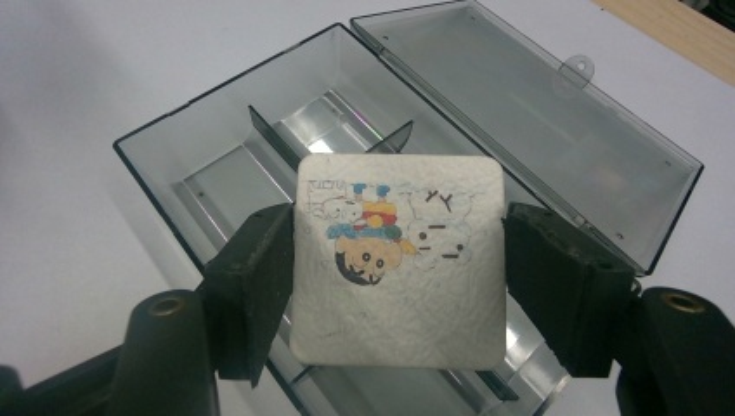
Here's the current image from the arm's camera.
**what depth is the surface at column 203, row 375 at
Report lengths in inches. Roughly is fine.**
About 2 inches from the camera.

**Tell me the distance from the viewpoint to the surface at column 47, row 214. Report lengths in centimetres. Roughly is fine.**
It's roughly 19 centimetres from the lens.

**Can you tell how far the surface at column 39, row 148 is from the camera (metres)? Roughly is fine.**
Maybe 0.20 metres.

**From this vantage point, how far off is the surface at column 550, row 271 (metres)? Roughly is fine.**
0.08 metres from the camera.

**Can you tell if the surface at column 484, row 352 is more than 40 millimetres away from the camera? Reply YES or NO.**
YES

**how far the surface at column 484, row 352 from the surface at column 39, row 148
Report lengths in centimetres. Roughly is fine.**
Roughly 25 centimetres.

